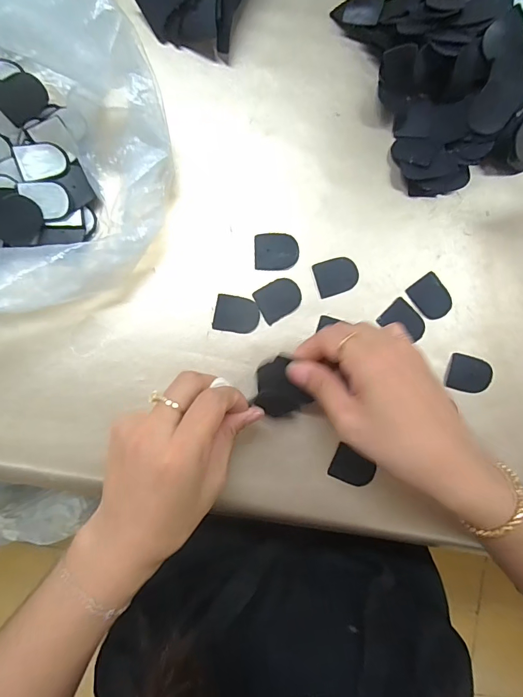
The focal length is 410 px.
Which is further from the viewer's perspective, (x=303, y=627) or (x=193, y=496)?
(x=303, y=627)

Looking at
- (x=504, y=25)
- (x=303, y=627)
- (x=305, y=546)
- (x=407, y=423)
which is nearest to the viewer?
(x=407, y=423)

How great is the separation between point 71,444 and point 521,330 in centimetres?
35.8

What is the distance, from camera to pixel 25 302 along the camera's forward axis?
28.0 cm

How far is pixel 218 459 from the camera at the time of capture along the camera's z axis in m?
0.25

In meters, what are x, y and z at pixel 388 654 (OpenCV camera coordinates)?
(0.108, 0.259, 0.348)

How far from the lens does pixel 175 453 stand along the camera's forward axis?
22.0 cm

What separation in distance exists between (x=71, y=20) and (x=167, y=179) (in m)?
0.10

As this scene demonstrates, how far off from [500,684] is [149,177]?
4.502ft

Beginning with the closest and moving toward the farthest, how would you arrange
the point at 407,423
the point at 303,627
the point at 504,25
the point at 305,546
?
1. the point at 407,423
2. the point at 504,25
3. the point at 303,627
4. the point at 305,546

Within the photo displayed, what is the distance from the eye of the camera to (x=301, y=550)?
41.1 centimetres

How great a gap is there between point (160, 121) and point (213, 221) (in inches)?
2.95

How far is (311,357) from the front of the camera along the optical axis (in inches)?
10.82

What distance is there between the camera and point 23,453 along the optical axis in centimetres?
29.8

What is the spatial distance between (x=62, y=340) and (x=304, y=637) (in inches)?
12.45

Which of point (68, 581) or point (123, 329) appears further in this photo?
point (123, 329)

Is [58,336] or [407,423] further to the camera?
[58,336]

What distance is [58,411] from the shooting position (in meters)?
0.30

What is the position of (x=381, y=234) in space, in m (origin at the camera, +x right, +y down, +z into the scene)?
(0.095, -0.090, 0.326)

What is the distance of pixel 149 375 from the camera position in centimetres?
30.5

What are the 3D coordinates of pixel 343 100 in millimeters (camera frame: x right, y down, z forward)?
(65, -199, 329)

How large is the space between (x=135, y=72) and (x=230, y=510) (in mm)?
304

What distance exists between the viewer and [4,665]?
247mm
